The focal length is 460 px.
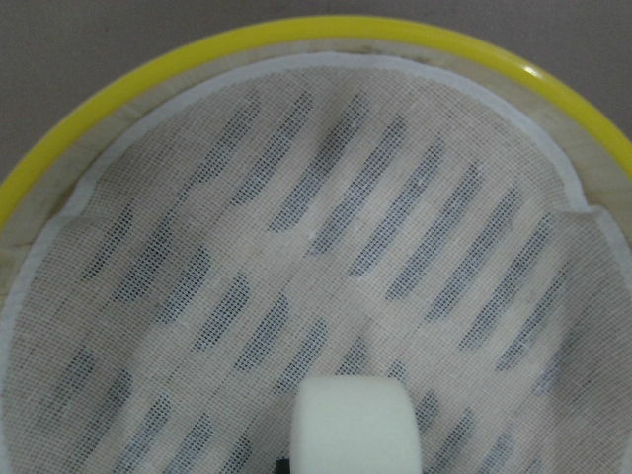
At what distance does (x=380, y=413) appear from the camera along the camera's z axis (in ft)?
0.41

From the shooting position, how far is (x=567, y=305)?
6.44 inches

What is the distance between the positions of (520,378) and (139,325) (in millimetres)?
137

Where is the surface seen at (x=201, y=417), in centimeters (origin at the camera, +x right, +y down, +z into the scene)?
(-4.0, 6.2, 15.9)

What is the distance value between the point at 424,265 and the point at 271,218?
56 millimetres

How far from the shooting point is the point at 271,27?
4.67 inches

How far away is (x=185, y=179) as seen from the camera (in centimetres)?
15.1

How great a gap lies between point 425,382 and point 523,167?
0.269ft

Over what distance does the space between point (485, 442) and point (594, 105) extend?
140 millimetres

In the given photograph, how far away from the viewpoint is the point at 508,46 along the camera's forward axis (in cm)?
18.2

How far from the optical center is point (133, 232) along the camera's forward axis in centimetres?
15.1

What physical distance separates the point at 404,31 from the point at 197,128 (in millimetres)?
68

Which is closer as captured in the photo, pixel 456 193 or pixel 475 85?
pixel 475 85

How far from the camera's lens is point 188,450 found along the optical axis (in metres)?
0.16

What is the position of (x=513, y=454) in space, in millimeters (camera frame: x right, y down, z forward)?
(72, 79, 168)

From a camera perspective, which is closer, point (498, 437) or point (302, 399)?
point (302, 399)

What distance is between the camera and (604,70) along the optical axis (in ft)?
0.61

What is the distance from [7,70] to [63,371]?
0.375 ft

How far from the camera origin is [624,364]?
0.16m

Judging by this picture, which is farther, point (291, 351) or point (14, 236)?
point (291, 351)

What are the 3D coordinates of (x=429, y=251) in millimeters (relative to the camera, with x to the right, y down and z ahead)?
(40, 4, 163)
